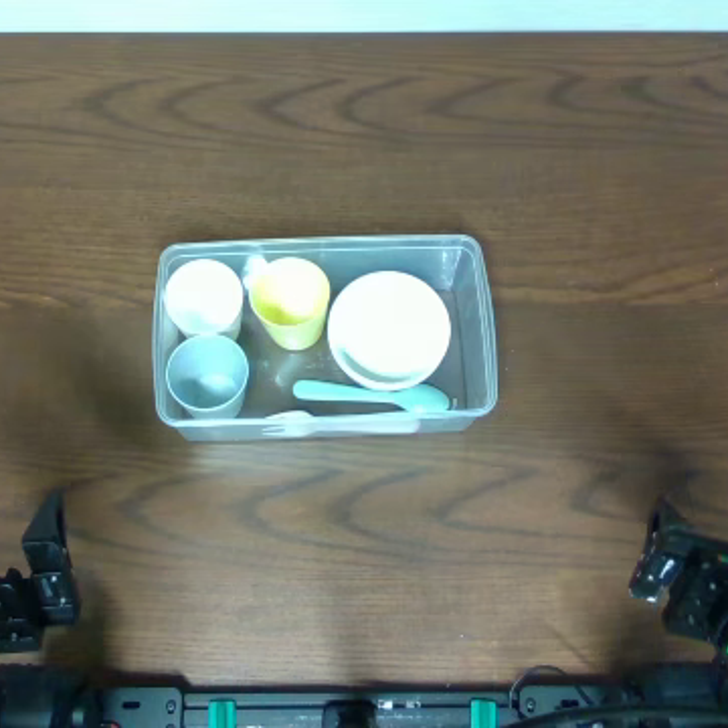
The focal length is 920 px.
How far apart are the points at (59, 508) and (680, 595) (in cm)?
40.8
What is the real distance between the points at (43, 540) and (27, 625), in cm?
5.0
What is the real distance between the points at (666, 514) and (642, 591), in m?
0.057
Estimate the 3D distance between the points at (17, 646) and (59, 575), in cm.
5.1
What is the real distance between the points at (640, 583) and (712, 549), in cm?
6.0
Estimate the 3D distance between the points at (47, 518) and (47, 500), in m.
0.027
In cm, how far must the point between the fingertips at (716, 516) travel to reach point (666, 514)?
8.2
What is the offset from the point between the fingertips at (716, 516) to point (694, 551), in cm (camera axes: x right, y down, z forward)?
-5.1, 1.0, -7.9
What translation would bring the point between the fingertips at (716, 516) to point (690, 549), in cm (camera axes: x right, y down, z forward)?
-5.3, 0.8, -7.9
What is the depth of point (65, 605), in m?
0.551
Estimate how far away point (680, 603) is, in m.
0.607
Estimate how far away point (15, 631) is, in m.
0.533
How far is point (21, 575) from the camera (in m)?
0.516
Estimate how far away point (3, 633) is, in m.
0.534
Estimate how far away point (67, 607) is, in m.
0.552
